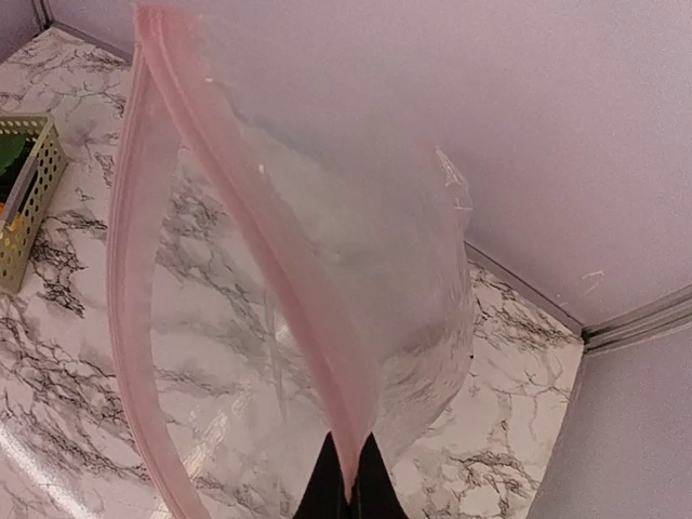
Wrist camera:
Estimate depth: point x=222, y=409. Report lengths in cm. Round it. Roughly 32 centimeters from the viewpoint.
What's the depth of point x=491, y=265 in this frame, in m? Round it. It's about 0.46 meters away.
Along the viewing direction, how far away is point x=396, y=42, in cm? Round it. About 32 centimeters from the camera.
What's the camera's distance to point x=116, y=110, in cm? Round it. The camera is 44 centimeters from point x=116, y=110.
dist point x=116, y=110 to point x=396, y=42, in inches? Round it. Looks like 16 inches.
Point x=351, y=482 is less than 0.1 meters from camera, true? Yep
